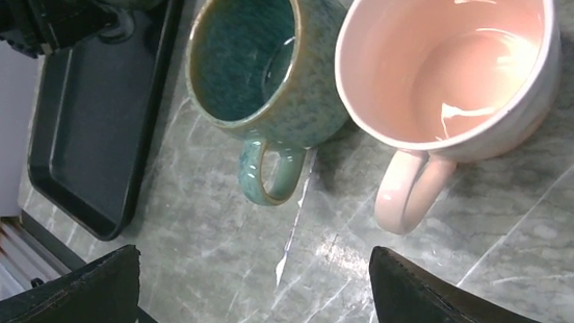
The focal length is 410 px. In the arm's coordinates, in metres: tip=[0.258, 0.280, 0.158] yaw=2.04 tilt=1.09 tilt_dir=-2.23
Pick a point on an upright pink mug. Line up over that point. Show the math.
Upright pink mug: pixel (448, 51)
Where the gripper would land: (407, 243)
Offset right in the image ≈ 0.031 m
Offset up in the image ≈ 0.114 m
Image right, in the arm's axes = (cos(yaw), sin(yaw)) = (cos(2.04), sin(2.04)) = (-0.452, 0.892)
Image up, in the arm's axes = (-sin(yaw), cos(yaw)) = (-0.892, -0.452)
Move = offset right · image right + offset up · image up = 0.031 · (-0.452, 0.892) + 0.114 · (-0.892, -0.452) = (-0.116, -0.024) m
Target = tip + move = (0.258, 0.280) + (-0.116, -0.024) = (0.142, 0.256) m
Distance to move = √((-0.116)² + (-0.024)²) = 0.118 m
Already lined up (within 0.02 m)? 0.118 ≥ 0.02, so no
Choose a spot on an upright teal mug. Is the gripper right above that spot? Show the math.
Upright teal mug: pixel (245, 61)
Where the gripper would land: (407, 243)
Offset right in the image ≈ -0.103 m
Offset up in the image ≈ 0.132 m
Image right, in the arm's axes = (cos(yaw), sin(yaw)) = (cos(2.04), sin(2.04)) = (-0.452, 0.892)
Image up, in the arm's axes = (-sin(yaw), cos(yaw)) = (-0.892, -0.452)
Move = offset right · image right + offset up · image up = -0.103 · (-0.452, 0.892) + 0.132 · (-0.892, -0.452) = (-0.071, -0.152) m
Target = tip + move = (0.258, 0.280) + (-0.071, -0.152) = (0.187, 0.128) m
Distance to move = √((-0.071)² + (-0.152)²) = 0.168 m
Lined up (within 0.02 m)? 0.168 ≥ 0.02, so no
